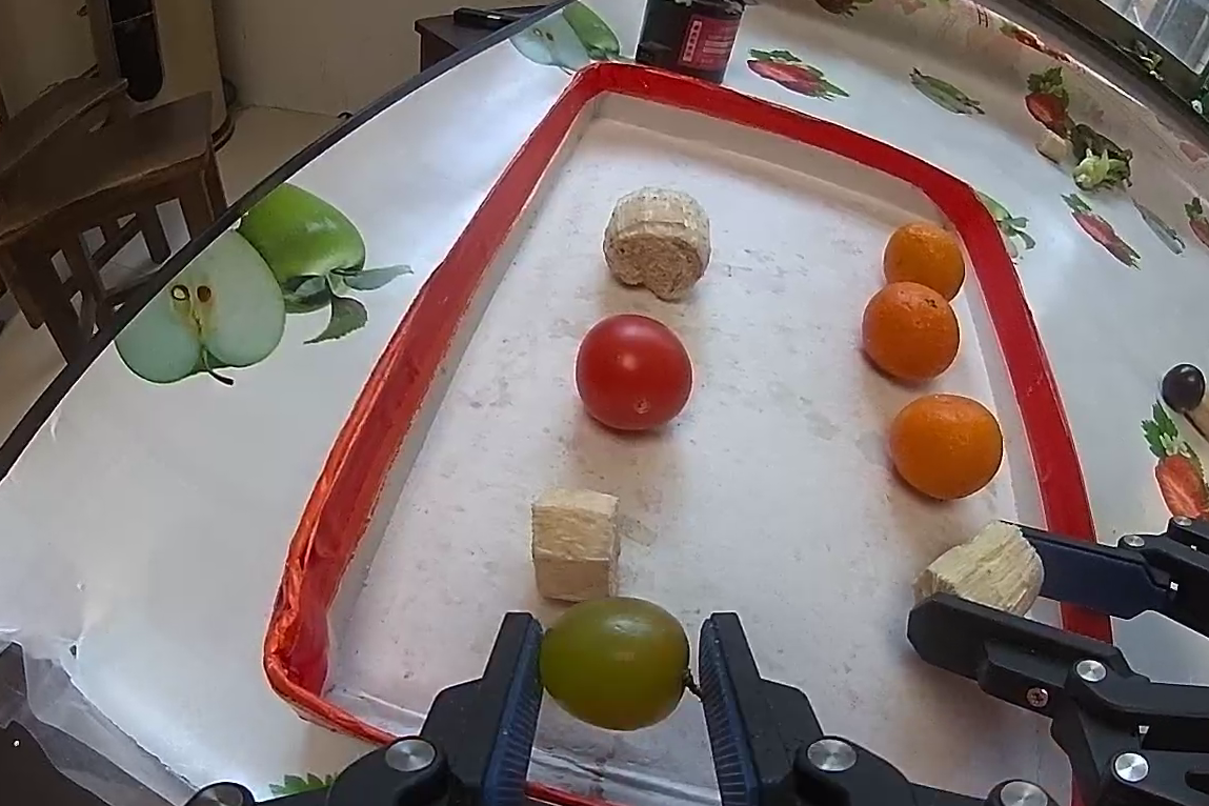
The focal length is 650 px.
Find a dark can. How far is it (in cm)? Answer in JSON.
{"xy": [689, 32], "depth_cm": 31.2}
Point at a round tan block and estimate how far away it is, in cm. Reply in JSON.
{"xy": [655, 239], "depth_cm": 19.5}
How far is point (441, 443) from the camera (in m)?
0.17
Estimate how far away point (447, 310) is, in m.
0.17
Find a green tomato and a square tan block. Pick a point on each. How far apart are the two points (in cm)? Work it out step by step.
Green tomato: at (616, 662), depth ≈ 11.0 cm
Square tan block: at (576, 544), depth ≈ 13.6 cm
Difference in the image plane ≈ 2.0 cm
Depth difference = 13.6 − 11.0 = 2.6 cm
Distance = √(difference in the image plane² + depth difference²) = √(2.0² + 2.6²) = 3.3 cm
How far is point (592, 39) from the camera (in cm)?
33.2
